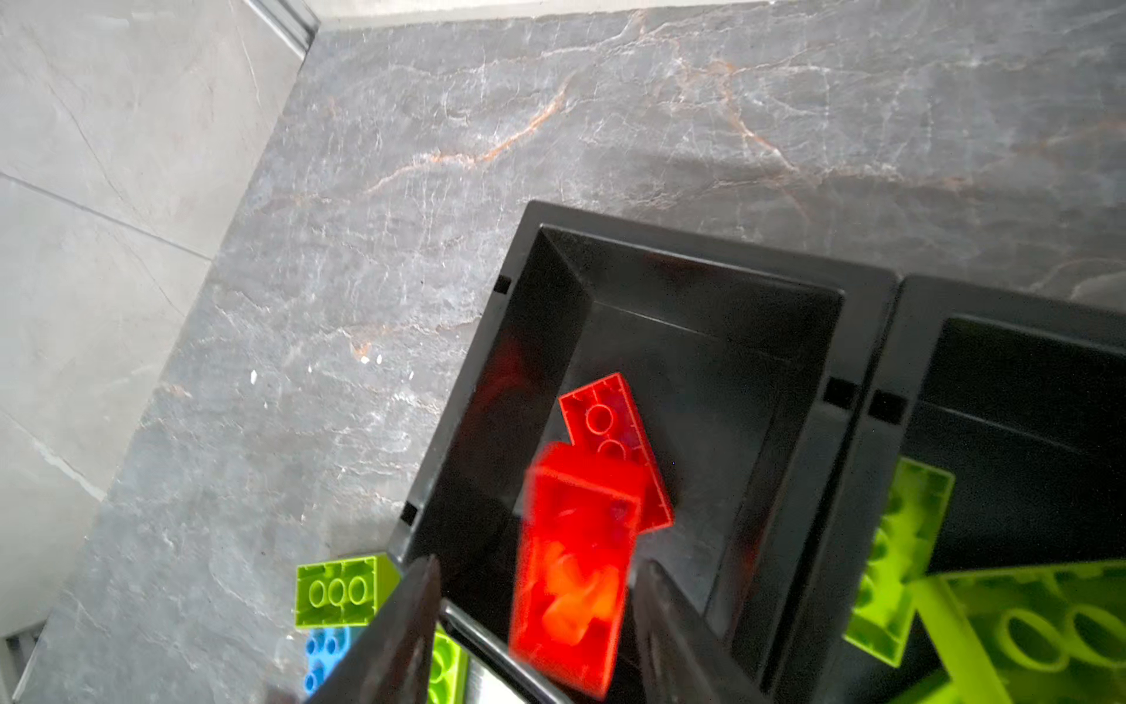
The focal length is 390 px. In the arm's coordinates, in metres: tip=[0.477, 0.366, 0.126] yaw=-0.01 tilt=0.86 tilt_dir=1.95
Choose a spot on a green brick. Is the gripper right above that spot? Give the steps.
Green brick: at (877, 632)
Spot straight below the gripper: (627, 529)
Error right in the picture ~ 0.087 m
Error up in the picture ~ -0.026 m
Picture right, in the arm's axes = (cos(yaw), sin(yaw)) = (cos(-0.01), sin(-0.01)) = (1.000, -0.010)
Picture up, in the arm's axes = (-sin(yaw), cos(yaw)) = (0.010, 1.000)
Move = error right * picture right + error up * picture up = 0.087 * (1.000, -0.010) + (-0.026) * (0.010, 1.000) = (0.087, -0.027) m
Goal = tip + move = (0.477, 0.366) + (0.087, -0.027) = (0.564, 0.339) m
Distance to move = sqrt(0.087**2 + (-0.027)**2) = 0.091 m
Lined up (within 0.02 m)? 0.091 >= 0.02, so no
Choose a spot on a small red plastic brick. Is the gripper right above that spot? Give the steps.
Small red plastic brick: at (600, 409)
Spot straight below the gripper: (627, 529)
Error right in the picture ~ -0.002 m
Error up in the picture ~ 0.050 m
Picture right, in the arm's axes = (cos(yaw), sin(yaw)) = (cos(-0.01), sin(-0.01)) = (1.000, -0.010)
Picture up, in the arm's axes = (-sin(yaw), cos(yaw)) = (0.010, 1.000)
Move = error right * picture right + error up * picture up = -0.002 * (1.000, -0.010) + 0.050 * (0.010, 1.000) = (-0.002, 0.050) m
Goal = tip + move = (0.477, 0.366) + (-0.002, 0.050) = (0.475, 0.416) m
Distance to move = sqrt((-0.002)**2 + 0.050**2) = 0.050 m
Lined up (within 0.02 m)? 0.050 >= 0.02, so no
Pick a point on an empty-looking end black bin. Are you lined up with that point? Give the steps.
Empty-looking end black bin: at (736, 331)
Spot straight below the gripper: (627, 529)
Error right in the picture ~ 0.058 m
Error up in the picture ~ 0.077 m
Picture right, in the arm's axes = (cos(yaw), sin(yaw)) = (cos(-0.01), sin(-0.01)) = (1.000, -0.010)
Picture up, in the arm's axes = (-sin(yaw), cos(yaw)) = (0.010, 1.000)
Move = error right * picture right + error up * picture up = 0.058 * (1.000, -0.010) + 0.077 * (0.010, 1.000) = (0.059, 0.076) m
Goal = tip + move = (0.477, 0.366) + (0.059, 0.076) = (0.536, 0.442) m
Distance to move = sqrt(0.059**2 + 0.076**2) = 0.096 m
Lined up (within 0.02 m)? 0.096 >= 0.02, so no
